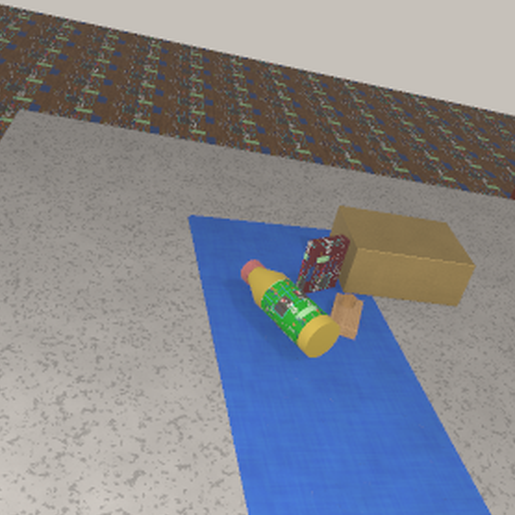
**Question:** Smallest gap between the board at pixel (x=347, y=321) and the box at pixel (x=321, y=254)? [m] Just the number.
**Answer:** 0.025

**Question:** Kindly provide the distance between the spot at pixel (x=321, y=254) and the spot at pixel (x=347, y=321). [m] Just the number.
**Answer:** 0.092

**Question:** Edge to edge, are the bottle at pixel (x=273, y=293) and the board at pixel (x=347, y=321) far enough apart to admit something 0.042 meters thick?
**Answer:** no

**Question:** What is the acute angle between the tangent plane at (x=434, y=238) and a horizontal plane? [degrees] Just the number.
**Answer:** 0

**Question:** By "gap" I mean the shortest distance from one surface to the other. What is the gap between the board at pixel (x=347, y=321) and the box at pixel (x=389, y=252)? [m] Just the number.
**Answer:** 0.028

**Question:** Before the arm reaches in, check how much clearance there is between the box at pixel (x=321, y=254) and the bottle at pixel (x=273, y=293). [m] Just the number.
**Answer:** 0.036

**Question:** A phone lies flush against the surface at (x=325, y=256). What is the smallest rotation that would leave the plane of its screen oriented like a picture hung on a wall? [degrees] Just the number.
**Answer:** 0

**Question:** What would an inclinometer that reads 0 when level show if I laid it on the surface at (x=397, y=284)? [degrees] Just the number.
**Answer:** 90

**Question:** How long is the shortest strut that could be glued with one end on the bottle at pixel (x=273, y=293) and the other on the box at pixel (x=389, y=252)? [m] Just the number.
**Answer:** 0.099

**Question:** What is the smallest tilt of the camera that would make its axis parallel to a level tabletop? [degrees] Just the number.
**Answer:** 30

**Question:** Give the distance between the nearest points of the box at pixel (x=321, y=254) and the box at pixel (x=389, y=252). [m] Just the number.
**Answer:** 0.010

